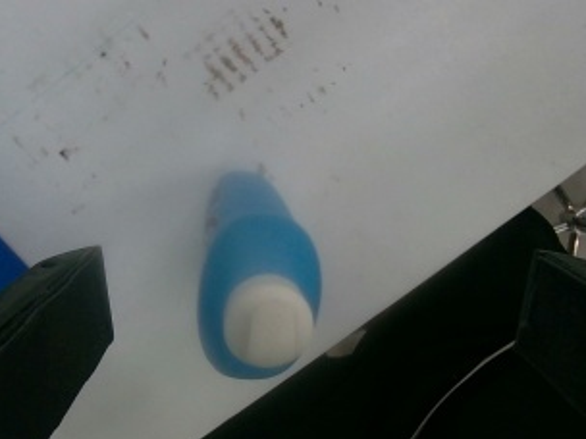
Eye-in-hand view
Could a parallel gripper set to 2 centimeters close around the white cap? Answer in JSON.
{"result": false}
